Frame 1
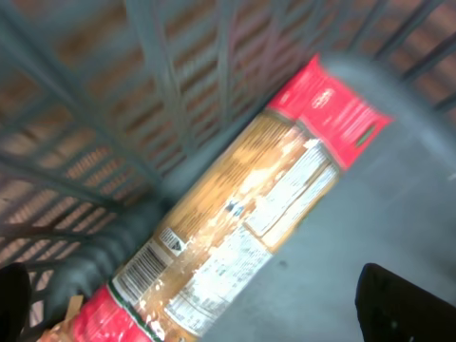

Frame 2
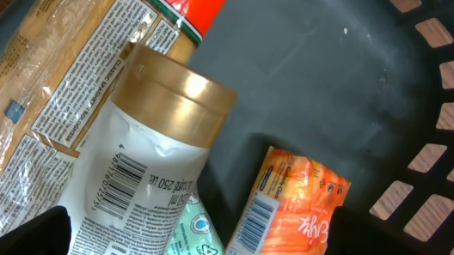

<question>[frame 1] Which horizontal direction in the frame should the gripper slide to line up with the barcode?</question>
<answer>left</answer>
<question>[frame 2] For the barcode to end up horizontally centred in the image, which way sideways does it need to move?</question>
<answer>right</answer>
